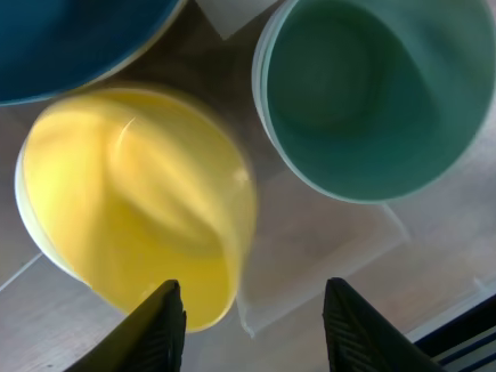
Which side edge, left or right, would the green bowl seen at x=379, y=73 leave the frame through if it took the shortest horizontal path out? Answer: right
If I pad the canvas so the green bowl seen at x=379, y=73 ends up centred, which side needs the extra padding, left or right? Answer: right
